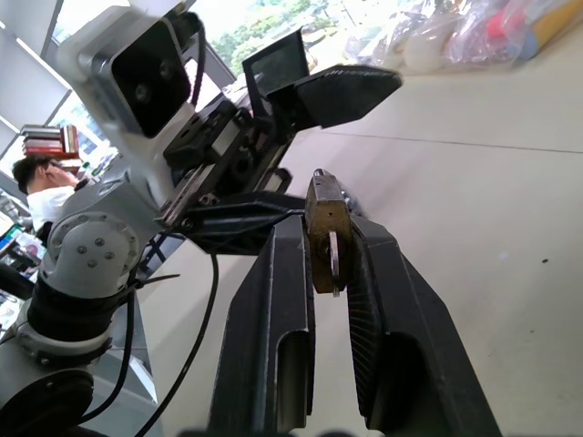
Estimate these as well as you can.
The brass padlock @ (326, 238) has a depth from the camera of 9.0 centimetres.
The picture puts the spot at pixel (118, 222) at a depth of 22.1 centimetres.
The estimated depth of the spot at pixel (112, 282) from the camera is 23.4 centimetres.
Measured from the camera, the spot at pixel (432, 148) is 37.1 centimetres away.
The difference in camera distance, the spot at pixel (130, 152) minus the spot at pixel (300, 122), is -2.9 centimetres.
